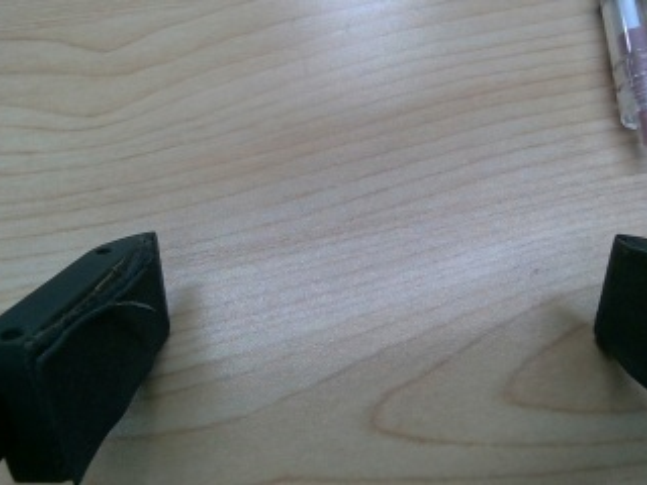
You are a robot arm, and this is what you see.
Weighing the spot at pixel 61,237 against the spot at pixel 96,322 for camera distance, the nearer is the spot at pixel 96,322.
Relative to the camera, the spot at pixel 152,57 sits at a depth of 5.2in.
From where the picture was taken, the spot at pixel 546,441 is about 3.4in away.
The camera's distance to the spot at pixel 350,314 is greater than its distance to the spot at pixel 35,320 by 1.5in.
